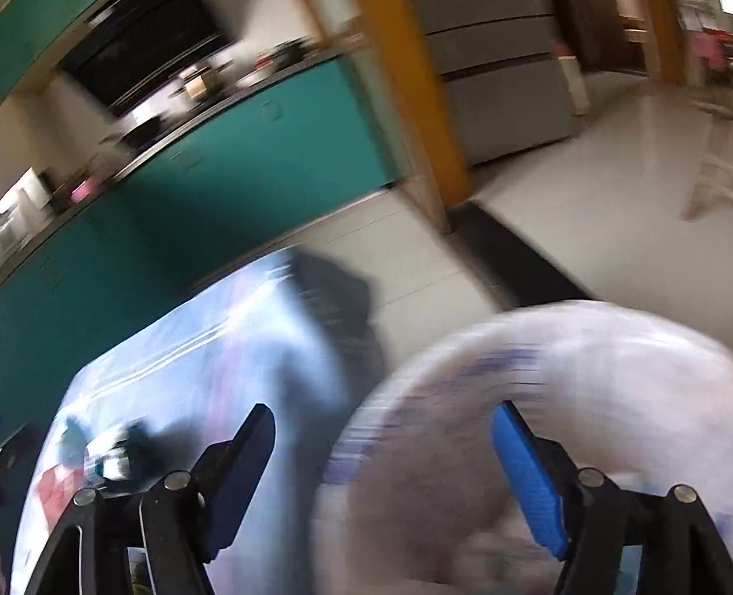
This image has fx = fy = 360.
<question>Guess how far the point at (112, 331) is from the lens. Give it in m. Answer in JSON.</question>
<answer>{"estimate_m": 1.137}</answer>
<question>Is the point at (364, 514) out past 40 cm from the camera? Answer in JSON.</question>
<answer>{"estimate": false}</answer>
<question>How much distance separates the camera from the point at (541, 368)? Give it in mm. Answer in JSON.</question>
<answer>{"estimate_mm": 253}</answer>
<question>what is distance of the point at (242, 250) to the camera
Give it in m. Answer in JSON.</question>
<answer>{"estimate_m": 1.818}</answer>
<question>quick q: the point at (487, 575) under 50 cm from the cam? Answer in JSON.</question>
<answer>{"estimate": true}</answer>
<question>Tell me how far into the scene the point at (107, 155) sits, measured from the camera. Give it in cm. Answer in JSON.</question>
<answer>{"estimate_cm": 168.9}</answer>
